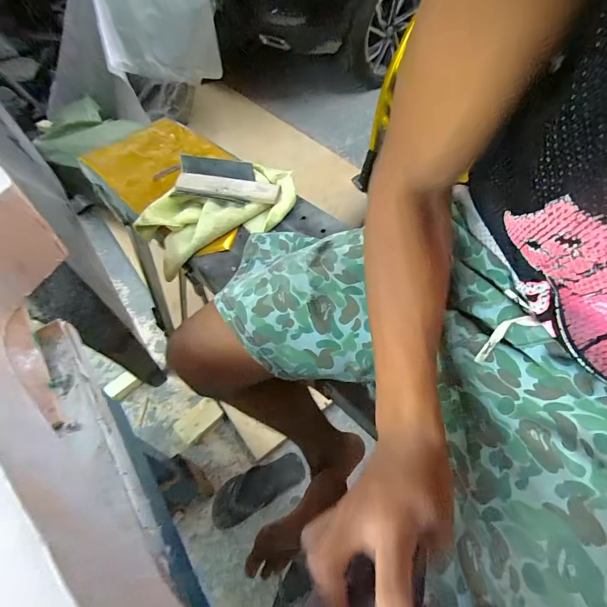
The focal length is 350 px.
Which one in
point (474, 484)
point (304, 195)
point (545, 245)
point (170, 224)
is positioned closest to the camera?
point (545, 245)

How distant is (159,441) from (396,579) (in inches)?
41.97

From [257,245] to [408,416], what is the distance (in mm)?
378

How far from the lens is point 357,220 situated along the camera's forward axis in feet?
5.97

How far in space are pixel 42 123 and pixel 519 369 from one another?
252.5 cm

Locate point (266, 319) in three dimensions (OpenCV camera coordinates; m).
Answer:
(-0.042, 0.018, 0.405)

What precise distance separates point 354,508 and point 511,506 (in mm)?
150

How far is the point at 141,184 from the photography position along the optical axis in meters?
0.72

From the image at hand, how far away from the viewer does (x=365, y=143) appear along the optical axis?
82.61 inches

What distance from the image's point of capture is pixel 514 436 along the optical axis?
32.7 cm

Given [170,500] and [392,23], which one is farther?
[392,23]

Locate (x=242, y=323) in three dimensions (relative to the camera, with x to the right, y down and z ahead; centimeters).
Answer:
(-7.1, 2.3, 41.1)

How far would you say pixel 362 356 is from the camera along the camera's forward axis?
1.320 ft

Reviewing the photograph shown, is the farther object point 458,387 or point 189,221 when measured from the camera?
point 189,221

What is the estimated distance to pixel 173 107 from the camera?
6.803 ft

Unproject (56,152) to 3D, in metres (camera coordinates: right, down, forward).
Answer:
(-1.177, -0.718, 1.673)

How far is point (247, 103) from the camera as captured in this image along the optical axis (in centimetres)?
221.7

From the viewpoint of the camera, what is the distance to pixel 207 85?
212.4 cm

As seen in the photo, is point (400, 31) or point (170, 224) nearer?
point (170, 224)

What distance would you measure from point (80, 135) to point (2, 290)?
171.8 centimetres

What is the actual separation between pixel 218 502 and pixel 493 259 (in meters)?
0.97

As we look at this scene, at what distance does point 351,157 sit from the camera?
202.0cm

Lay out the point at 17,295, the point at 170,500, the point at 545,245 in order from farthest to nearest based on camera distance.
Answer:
the point at 170,500 → the point at 17,295 → the point at 545,245
